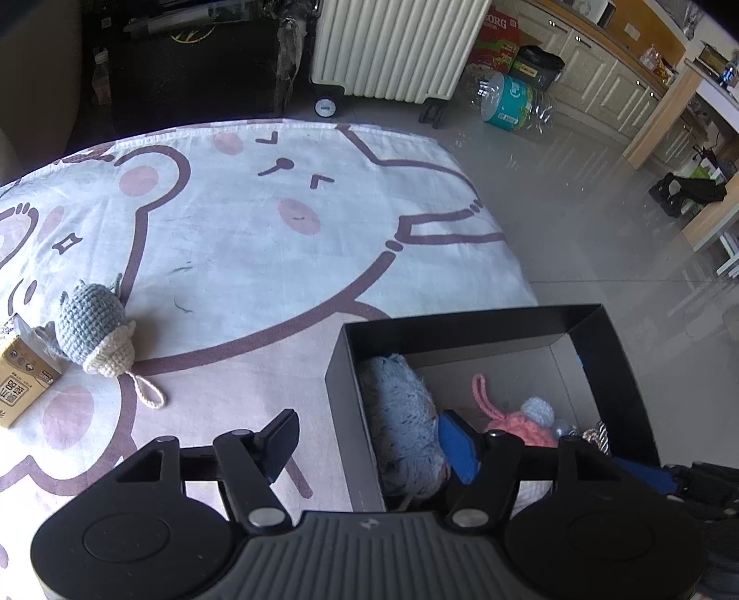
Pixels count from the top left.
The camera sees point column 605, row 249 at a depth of 699 millimetres.
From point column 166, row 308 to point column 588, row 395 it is 325 millimetres.
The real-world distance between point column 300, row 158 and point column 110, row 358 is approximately 257 millimetres.
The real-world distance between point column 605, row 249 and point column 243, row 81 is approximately 907 millimetres.
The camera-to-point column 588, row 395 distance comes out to 235 millimetres.
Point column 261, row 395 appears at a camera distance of 200 millimetres.
